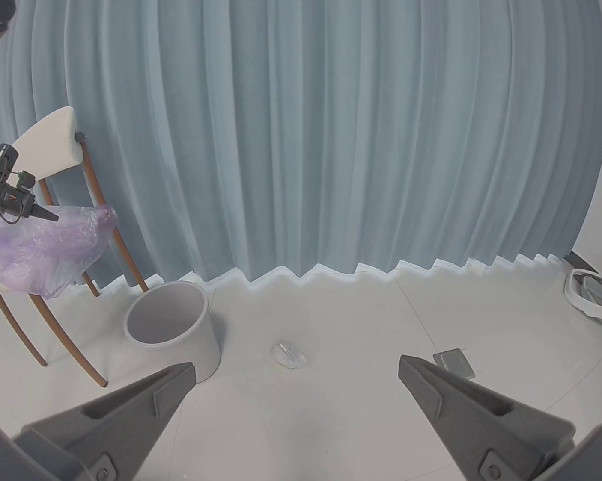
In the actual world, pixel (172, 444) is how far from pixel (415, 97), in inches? 47.1 in
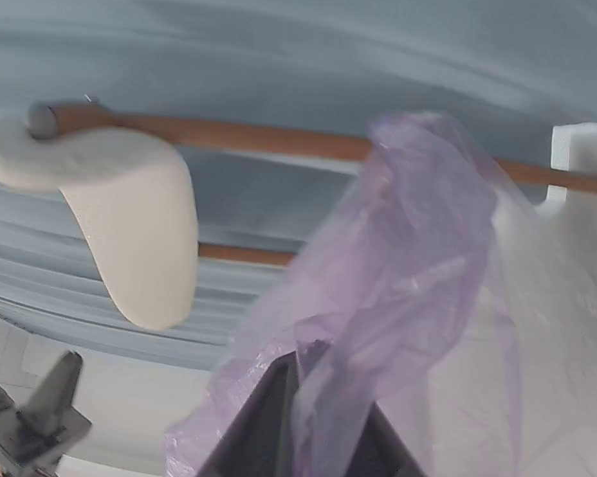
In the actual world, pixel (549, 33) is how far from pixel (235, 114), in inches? 15.0 in
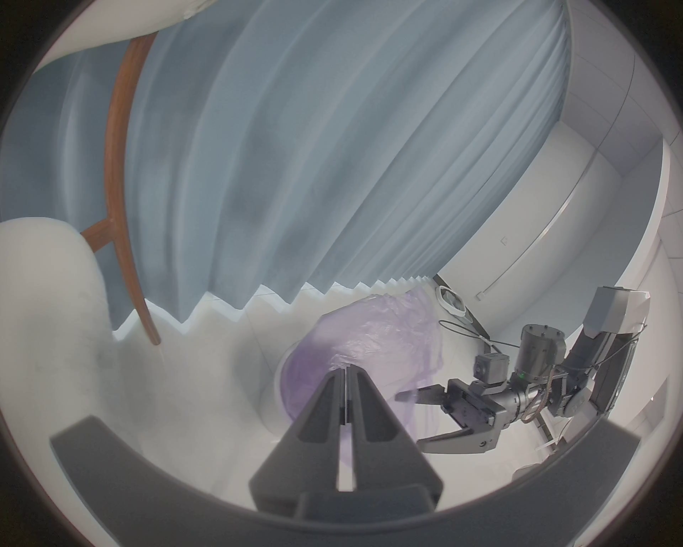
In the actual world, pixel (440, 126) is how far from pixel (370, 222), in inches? 16.6 in
